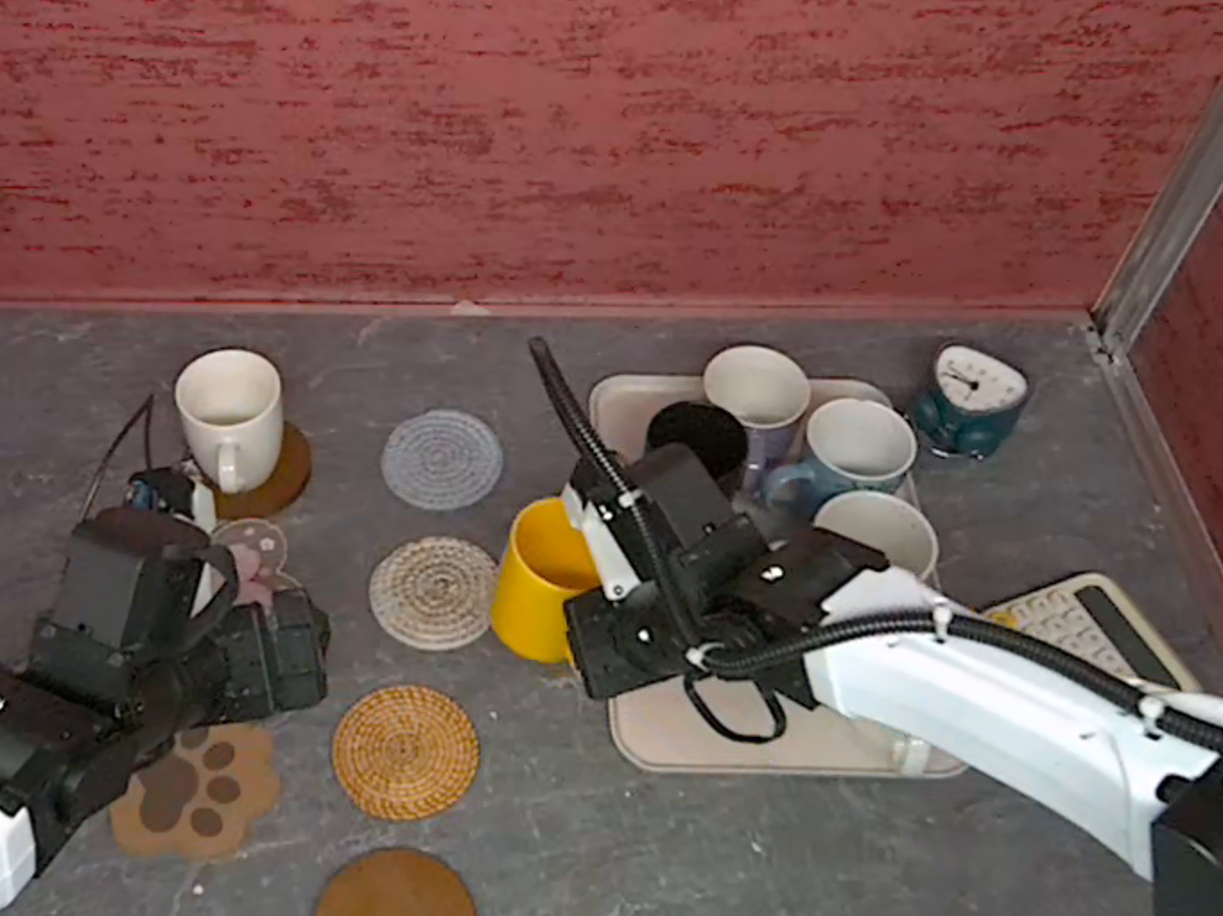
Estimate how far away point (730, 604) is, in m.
0.650
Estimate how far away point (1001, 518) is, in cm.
109.7
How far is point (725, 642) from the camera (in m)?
0.647
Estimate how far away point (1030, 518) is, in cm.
110.0
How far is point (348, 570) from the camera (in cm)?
105.5
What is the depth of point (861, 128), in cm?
110.1
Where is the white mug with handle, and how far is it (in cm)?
(230, 400), 107.0 cm
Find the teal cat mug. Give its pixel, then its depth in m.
(969, 407), 1.113 m
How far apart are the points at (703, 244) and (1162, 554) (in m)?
0.467
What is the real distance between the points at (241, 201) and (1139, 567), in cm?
82.6
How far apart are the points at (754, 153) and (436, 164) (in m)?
0.275
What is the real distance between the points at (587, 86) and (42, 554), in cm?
59.2
